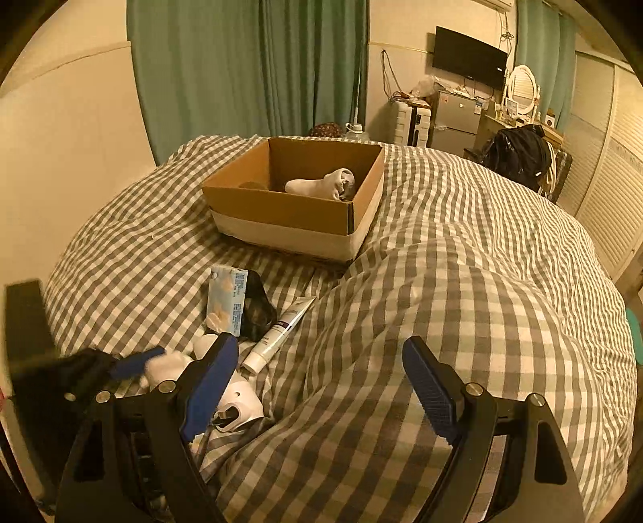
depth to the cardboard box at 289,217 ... 281 millimetres
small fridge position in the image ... 454,117
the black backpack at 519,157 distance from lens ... 932 millimetres
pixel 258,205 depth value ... 285 millimetres
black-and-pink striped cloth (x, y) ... not found
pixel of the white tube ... 281,330
